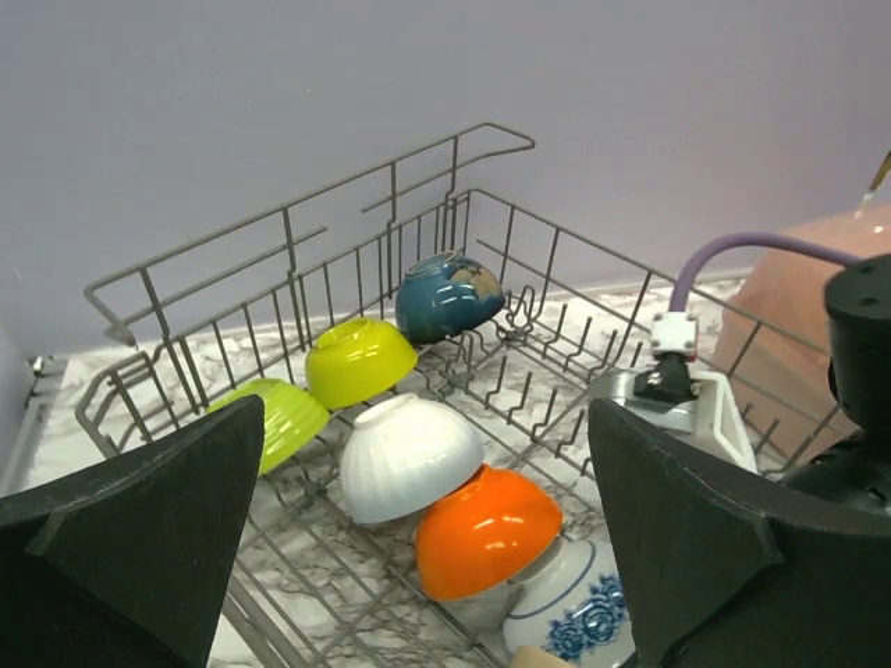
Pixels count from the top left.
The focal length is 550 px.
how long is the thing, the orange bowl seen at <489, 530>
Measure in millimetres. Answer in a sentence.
Physically, the orange bowl seen at <489, 530> is about 108 millimetres in length.
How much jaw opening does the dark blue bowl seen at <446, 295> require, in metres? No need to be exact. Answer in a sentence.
The dark blue bowl seen at <446, 295> is roughly 0.11 metres across.
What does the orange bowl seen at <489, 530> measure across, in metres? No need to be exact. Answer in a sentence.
A grasp on the orange bowl seen at <489, 530> requires a jaw opening of about 0.07 metres.
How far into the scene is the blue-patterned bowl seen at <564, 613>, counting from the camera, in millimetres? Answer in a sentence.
The blue-patterned bowl seen at <564, 613> is at a depth of 324 millimetres.
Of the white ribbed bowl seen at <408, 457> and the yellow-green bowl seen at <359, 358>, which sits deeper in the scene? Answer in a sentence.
Comparing the white ribbed bowl seen at <408, 457> with the yellow-green bowl seen at <359, 358>, the object at greater depth is the yellow-green bowl.
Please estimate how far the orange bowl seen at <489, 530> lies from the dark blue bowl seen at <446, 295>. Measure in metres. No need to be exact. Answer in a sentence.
The direct distance between the orange bowl seen at <489, 530> and the dark blue bowl seen at <446, 295> works out to 0.25 metres.
